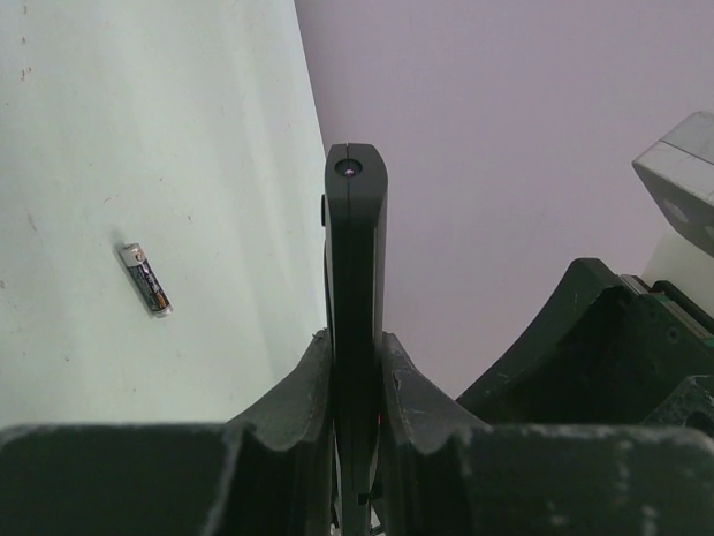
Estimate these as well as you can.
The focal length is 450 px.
Would you say the spot at (705, 70) lies more than 140 cm from where the camera is?
[1] Yes
[2] No
Answer:
2
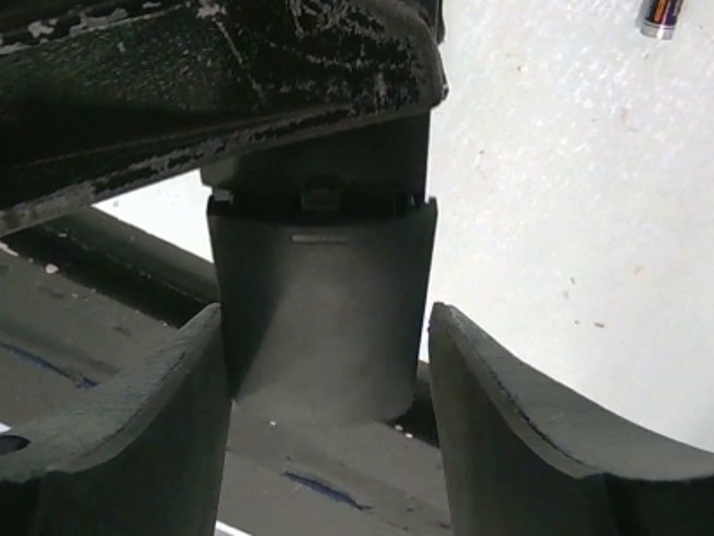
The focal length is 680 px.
Would you say the spot at (544, 136) lies more than 36 cm from where the camera is?
[1] Yes
[2] No
Answer:
2
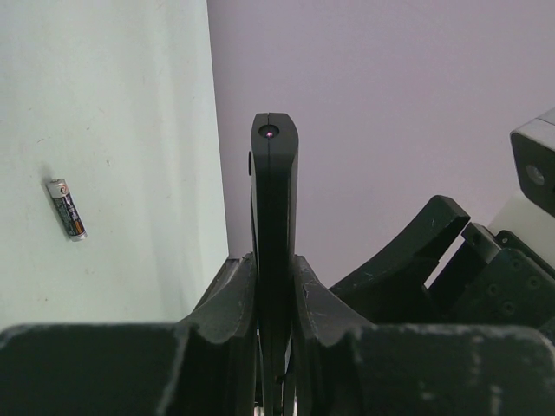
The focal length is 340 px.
Would you say the spot at (304, 202) lies more than 100 cm from where the camera is?
[1] Yes
[2] No
Answer:
2
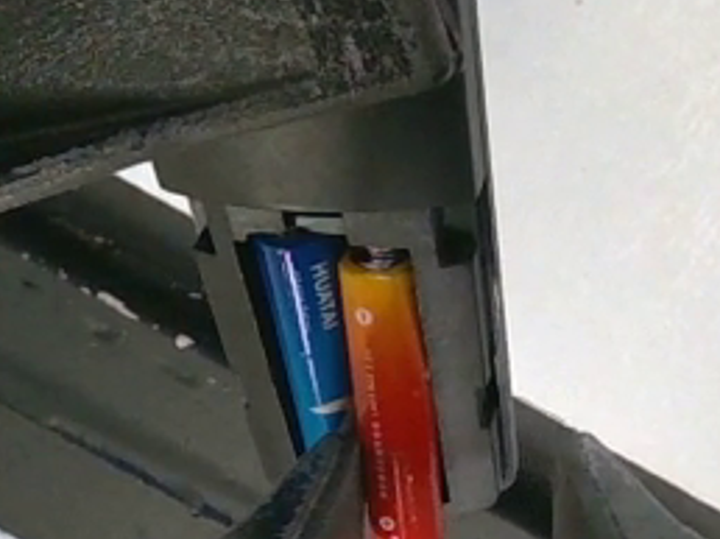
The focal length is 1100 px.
Would you say the spot at (233, 330) lies more than 20 cm from where the camera is?
[1] Yes
[2] No
Answer:
2
